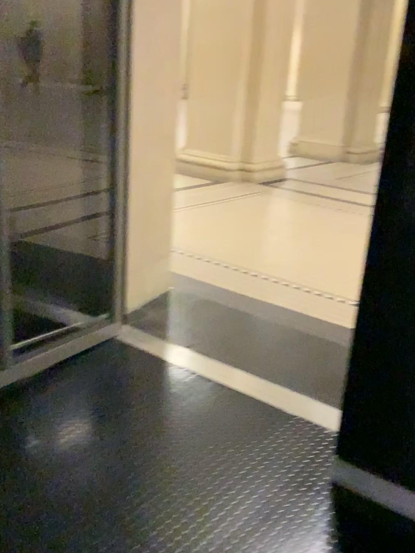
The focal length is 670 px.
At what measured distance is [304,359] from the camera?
10.4 feet

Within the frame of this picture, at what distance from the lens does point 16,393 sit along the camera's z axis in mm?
2787

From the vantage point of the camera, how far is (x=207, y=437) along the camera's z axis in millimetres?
2520

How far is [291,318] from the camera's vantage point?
3633 mm

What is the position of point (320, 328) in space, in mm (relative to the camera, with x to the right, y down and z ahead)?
(598, 275, 3529)

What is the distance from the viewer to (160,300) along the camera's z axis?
381 centimetres

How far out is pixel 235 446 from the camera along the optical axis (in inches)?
97.1

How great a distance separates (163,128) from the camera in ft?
11.5

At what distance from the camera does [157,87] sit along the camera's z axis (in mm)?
3384

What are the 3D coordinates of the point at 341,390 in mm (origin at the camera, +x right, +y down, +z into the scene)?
(459, 390, 2261)

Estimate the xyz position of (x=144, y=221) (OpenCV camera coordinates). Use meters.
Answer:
(-0.34, -0.29, 3.57)

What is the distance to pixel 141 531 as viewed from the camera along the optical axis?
2043mm

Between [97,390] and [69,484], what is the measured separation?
61 cm
